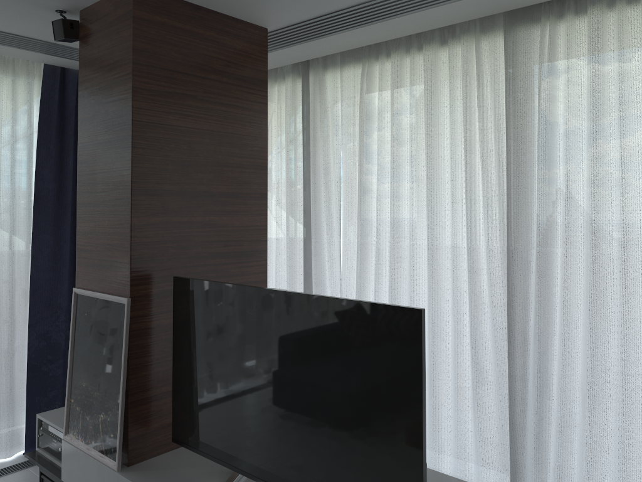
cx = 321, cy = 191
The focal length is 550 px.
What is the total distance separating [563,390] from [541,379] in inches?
4.0

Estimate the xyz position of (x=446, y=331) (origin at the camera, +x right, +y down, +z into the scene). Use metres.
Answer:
(0.69, 0.77, 3.05)

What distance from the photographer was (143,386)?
237cm

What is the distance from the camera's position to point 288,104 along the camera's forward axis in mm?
3820

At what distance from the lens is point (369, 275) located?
3390mm

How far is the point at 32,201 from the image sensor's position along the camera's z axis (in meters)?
3.63

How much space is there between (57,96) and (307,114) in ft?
5.60

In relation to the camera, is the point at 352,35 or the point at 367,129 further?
the point at 367,129

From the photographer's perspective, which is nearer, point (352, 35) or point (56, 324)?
point (352, 35)

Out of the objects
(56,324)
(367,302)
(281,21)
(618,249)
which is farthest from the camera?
(56,324)

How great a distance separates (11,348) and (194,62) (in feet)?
7.57

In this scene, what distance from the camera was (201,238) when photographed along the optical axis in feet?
8.59

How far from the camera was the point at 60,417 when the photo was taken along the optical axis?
2.88 meters

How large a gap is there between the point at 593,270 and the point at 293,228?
1.92m

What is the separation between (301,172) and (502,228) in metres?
1.49

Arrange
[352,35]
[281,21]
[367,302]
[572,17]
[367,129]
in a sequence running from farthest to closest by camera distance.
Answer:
[367,129], [352,35], [281,21], [572,17], [367,302]

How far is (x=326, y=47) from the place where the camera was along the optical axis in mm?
3325

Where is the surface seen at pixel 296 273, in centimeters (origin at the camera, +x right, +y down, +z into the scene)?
(-17, 56, 378)

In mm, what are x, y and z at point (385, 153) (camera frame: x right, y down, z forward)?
(392, -230, 3346)

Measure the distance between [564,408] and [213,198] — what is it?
75.6 inches

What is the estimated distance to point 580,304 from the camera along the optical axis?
2584 millimetres

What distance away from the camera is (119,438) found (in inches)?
89.6
